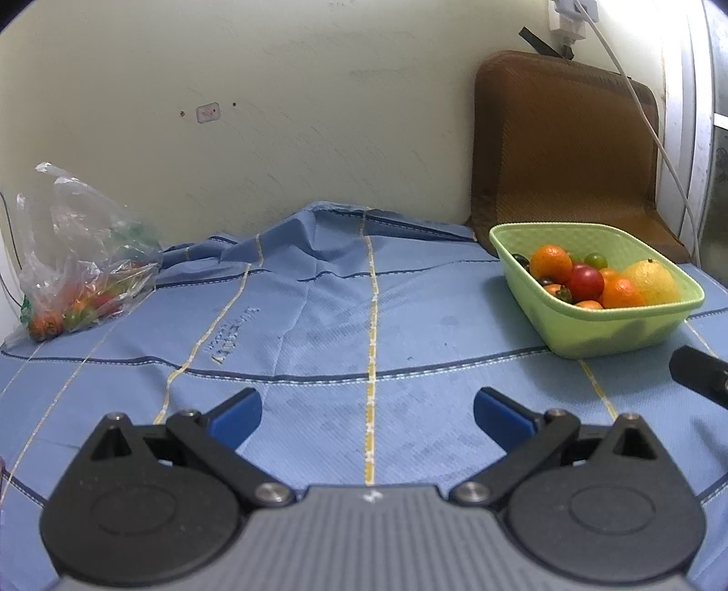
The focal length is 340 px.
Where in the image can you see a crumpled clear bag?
(77, 255)

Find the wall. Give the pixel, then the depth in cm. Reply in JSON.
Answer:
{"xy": [273, 114], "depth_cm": 36.7}

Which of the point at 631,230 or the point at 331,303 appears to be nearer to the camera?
the point at 331,303

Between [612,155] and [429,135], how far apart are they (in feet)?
0.981

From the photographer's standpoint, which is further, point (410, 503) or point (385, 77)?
point (385, 77)

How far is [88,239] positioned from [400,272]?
0.397 meters

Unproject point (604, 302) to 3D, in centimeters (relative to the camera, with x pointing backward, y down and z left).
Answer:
(-20.2, -0.7, -16.6)

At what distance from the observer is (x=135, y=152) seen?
1.182ft

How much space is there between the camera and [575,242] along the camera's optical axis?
31.7 cm

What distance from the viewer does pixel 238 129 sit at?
0.373m

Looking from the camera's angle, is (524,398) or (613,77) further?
(613,77)

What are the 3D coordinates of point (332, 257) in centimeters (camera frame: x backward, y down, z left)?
(-40.1, -6.6, 4.7)

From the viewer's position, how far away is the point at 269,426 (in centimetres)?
19.8

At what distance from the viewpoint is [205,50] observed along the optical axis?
0.301m

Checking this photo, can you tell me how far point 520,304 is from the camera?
27.1 cm

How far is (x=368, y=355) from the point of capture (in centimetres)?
24.7

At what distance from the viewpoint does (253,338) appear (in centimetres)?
27.6

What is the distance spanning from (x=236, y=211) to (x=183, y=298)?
153mm

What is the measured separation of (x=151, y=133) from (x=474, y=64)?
451mm
